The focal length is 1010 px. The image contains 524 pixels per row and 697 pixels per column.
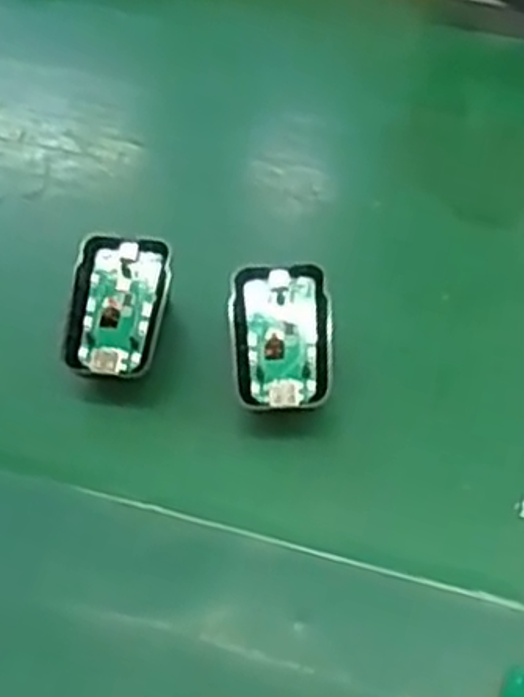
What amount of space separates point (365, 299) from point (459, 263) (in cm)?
5.5

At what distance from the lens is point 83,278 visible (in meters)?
0.484

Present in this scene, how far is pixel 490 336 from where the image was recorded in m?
0.480

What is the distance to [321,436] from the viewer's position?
18.02 inches

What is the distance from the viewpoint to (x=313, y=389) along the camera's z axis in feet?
1.487

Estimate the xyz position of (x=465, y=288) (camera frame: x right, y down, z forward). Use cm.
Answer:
(10.1, -2.9, 50.0)

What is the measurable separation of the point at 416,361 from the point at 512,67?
0.233 metres

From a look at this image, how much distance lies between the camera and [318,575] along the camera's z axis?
15.81 inches

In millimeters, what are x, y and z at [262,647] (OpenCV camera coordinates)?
(0, 117, 388)

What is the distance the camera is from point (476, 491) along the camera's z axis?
434mm

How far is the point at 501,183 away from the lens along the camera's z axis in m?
0.541

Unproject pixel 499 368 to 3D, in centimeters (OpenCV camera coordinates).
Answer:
(11.2, 1.0, 47.0)

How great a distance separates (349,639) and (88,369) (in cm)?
17.5

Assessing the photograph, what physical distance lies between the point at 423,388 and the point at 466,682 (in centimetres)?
14.4

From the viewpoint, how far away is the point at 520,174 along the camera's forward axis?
0.546 m

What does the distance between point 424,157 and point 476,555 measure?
23.7cm

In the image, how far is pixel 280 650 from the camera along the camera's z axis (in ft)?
1.269
